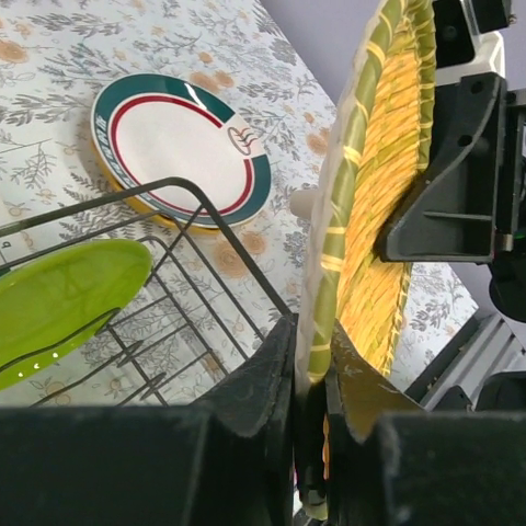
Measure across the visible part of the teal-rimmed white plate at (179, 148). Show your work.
Actual size ~ 20.0 cm
Edges: (91, 113), (270, 173)
Size in pixels = sqrt((270 - 91)**2 + (173 - 113)**2) = 189 px
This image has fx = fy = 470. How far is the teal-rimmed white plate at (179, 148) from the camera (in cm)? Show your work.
Depth = focal length * actual size / size in pixels = 470 * 20.0 / 189 = 49.7 cm
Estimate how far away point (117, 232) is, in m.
0.439
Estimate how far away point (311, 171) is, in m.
0.666
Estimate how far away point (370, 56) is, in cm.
10.0
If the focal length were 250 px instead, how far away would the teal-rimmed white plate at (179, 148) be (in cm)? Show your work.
Depth = focal length * actual size / size in pixels = 250 * 20.0 / 189 = 26.5 cm
